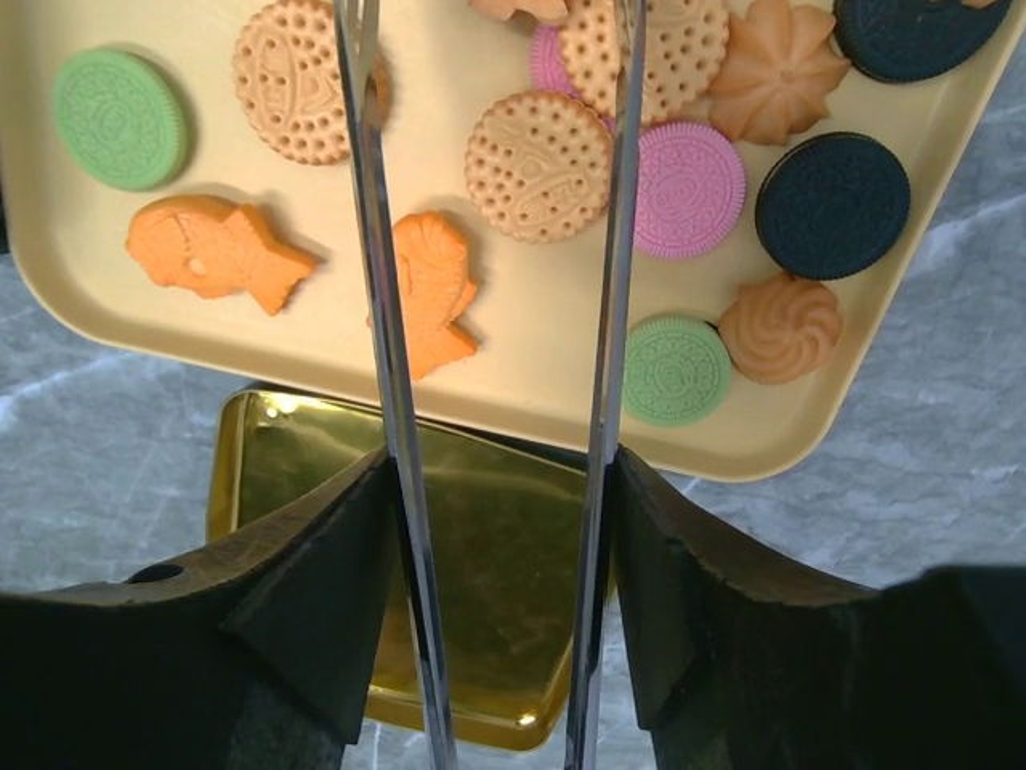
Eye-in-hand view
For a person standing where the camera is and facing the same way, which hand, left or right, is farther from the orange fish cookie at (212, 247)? right
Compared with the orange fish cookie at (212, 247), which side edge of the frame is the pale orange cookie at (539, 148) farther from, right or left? left
